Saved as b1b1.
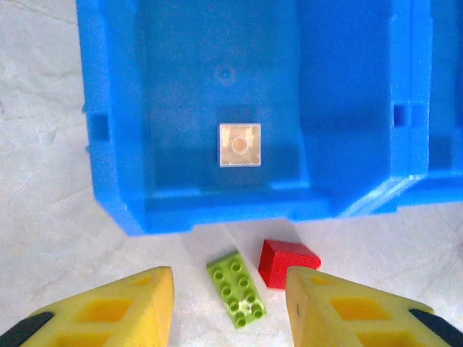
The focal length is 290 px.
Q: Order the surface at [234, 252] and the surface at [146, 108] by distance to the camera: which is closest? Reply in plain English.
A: When the surface at [234, 252] and the surface at [146, 108] are compared by distance to the camera, the closer is the surface at [146, 108].
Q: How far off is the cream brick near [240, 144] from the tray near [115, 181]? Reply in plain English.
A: Going straight from the tray near [115, 181] to the cream brick near [240, 144] covers 0.113 metres.
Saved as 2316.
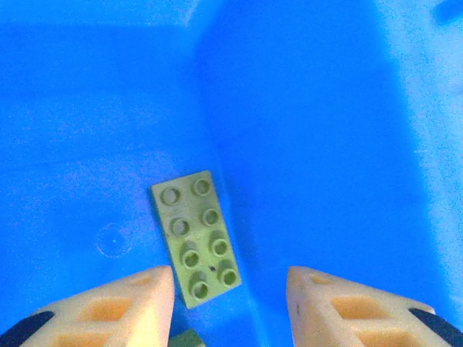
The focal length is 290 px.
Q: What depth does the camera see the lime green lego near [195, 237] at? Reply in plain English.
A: From where the picture was taken, the lime green lego near [195, 237] is about 0.145 metres away.
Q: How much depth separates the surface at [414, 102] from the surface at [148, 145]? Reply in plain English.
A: Depth-wise, the surface at [148, 145] exceeds the surface at [414, 102] by 0.080 metres.
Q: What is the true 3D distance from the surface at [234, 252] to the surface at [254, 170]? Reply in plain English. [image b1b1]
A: The Euclidean distance from the surface at [234, 252] to the surface at [254, 170] measures 0.074 metres.
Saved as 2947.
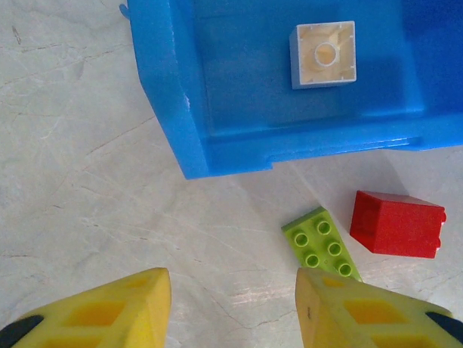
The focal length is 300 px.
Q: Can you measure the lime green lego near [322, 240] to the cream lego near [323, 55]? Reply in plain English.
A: The Euclidean distance from the lime green lego near [322, 240] to the cream lego near [323, 55] measures 0.112 metres.
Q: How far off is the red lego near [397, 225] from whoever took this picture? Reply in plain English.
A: The range from the camera to the red lego near [397, 225] is 0.170 metres.
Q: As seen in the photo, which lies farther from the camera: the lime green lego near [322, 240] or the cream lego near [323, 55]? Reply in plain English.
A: Comparing how far the lime green lego near [322, 240] and the cream lego near [323, 55] are from the camera, the farther is the lime green lego.
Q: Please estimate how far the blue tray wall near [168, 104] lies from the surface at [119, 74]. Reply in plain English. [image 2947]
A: The blue tray wall near [168, 104] and the surface at [119, 74] are 0.116 metres apart.
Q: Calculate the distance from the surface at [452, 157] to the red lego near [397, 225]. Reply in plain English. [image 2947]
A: distance from the surface at [452, 157] to the red lego near [397, 225] is roughly 0.072 metres
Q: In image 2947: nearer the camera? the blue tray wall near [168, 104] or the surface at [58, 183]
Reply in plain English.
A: Of the surface at [58, 183] and the blue tray wall near [168, 104], the one nearer the lens is the blue tray wall near [168, 104].
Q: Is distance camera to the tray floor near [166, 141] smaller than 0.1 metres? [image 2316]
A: No.
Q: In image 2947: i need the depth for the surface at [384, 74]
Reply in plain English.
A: The surface at [384, 74] sits 0.184 metres from the camera.
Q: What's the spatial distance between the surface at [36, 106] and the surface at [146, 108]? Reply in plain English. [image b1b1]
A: distance from the surface at [36, 106] to the surface at [146, 108] is roughly 0.086 metres
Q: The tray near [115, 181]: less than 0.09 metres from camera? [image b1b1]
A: No.
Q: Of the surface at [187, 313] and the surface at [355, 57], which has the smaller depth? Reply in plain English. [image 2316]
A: Of the surface at [187, 313] and the surface at [355, 57], nearest the camera position is the surface at [355, 57].
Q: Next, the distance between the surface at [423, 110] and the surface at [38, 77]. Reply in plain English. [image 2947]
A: From the surface at [423, 110] to the surface at [38, 77] it is 0.240 metres.
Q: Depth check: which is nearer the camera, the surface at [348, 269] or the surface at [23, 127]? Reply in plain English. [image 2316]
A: Looking at the surface at [348, 269] and the surface at [23, 127], the camera sits closer to the surface at [348, 269].
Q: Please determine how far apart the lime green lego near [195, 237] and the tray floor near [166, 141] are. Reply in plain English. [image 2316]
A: The tray floor near [166, 141] lies at a distance from the lime green lego near [195, 237] of about 0.053 metres.
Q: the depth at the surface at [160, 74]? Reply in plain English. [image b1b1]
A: Measured from the camera, the surface at [160, 74] is 0.226 metres away.
